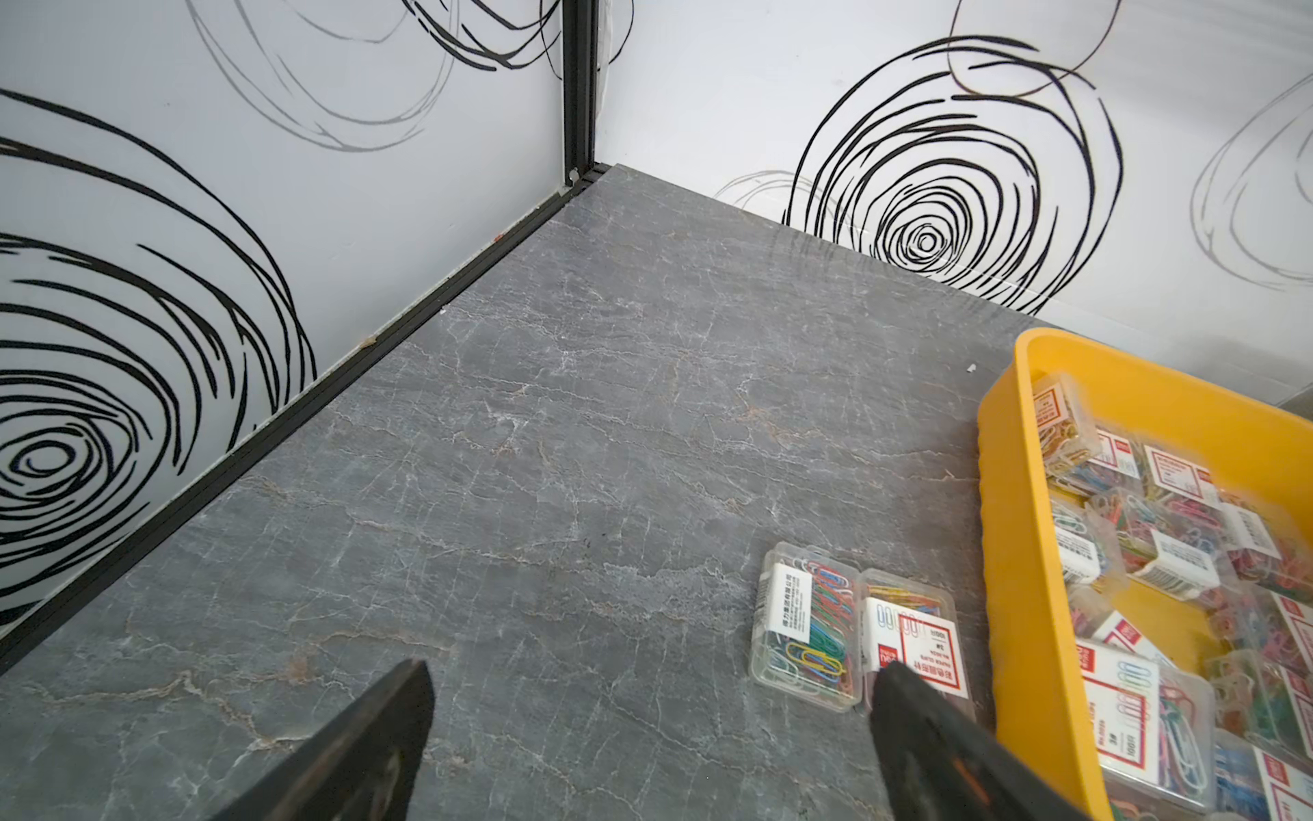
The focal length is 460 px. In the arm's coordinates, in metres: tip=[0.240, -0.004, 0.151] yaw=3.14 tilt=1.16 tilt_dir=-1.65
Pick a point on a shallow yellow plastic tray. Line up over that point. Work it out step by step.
Shallow yellow plastic tray: at (1037, 716)
Where the gripper would land: (600, 752)
Error right in the image ≈ 0.189 m
Error up in the image ≈ 0.008 m
Image right, in the arm's axes = (cos(yaw), sin(yaw)) = (cos(3.14), sin(3.14)) = (-1.000, 0.002)
Image up, in the arm's axes = (-sin(yaw), cos(yaw)) = (-0.002, -1.000)
Move = error right · image right + error up · image up = 0.189 · (-1.000, 0.002) + 0.008 · (-0.002, -1.000) = (-0.189, -0.008) m
Target = tip + move = (0.240, -0.004) + (-0.189, -0.008) = (0.051, -0.012) m
Distance to move = √((-0.189)² + (-0.008)²) = 0.189 m
Lined up already (within 0.02 m)? 0.189 ≥ 0.02, so no
